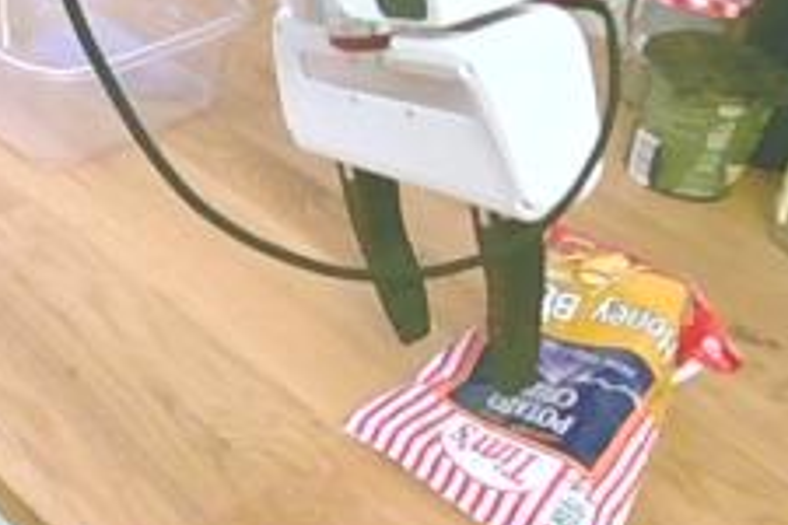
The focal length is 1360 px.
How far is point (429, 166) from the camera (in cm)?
57.3
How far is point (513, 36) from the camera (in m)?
0.507
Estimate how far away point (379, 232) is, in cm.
65.8
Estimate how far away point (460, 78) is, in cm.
53.1
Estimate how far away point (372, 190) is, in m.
0.650
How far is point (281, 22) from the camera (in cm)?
64.9
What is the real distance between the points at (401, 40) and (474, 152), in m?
0.053
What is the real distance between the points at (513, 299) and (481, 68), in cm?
12.0
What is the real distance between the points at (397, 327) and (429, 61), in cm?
17.7
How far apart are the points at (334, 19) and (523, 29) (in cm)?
8.1
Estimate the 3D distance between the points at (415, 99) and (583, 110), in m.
0.075
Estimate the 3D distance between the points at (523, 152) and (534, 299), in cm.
9.7
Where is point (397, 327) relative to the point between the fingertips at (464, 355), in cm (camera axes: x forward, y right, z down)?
3.0, -2.7, -1.3
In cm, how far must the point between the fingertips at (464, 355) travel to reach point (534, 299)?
6.9
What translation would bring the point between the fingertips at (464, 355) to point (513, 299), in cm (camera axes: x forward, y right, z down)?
-6.7, 0.8, -2.7
